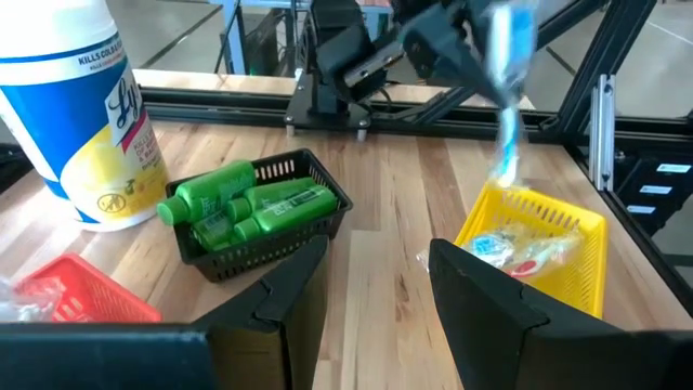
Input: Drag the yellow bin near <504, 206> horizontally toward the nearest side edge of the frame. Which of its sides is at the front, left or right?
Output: Right
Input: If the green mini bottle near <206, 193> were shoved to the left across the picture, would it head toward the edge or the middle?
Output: The edge
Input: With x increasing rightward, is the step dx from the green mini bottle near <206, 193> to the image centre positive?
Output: Yes
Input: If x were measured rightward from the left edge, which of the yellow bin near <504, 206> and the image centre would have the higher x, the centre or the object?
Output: The object
